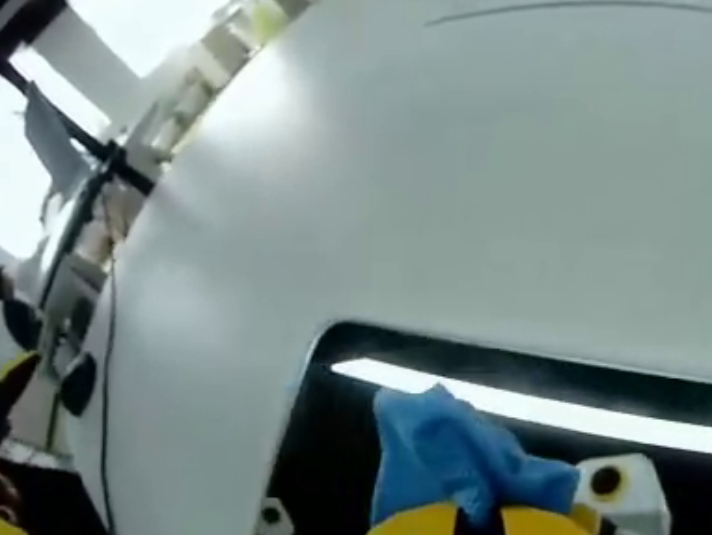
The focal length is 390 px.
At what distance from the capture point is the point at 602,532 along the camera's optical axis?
8.6 cm

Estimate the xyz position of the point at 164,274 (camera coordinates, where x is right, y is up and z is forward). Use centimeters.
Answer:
(-20.6, 0.0, 38.6)

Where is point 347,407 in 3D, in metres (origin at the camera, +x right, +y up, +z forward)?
(-0.005, -0.062, 0.170)

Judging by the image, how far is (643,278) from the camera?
0.12 metres

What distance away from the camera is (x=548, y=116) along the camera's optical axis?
0.648ft

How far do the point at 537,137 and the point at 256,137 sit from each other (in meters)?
0.32

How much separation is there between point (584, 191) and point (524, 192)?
0.098 feet

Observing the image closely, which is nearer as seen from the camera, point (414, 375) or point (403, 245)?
point (414, 375)

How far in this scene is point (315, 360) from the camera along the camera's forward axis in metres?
0.20

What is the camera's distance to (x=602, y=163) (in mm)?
162

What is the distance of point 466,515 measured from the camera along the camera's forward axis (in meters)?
0.09

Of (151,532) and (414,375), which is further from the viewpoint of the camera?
(151,532)

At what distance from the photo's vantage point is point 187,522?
0.21 meters

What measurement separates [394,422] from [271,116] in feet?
1.32

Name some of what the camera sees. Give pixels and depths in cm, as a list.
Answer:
- blue cleaning cloth (450, 459): 9.9 cm

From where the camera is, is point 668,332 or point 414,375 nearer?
point 668,332

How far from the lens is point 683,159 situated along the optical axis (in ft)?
0.45

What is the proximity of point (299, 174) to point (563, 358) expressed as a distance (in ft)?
0.80
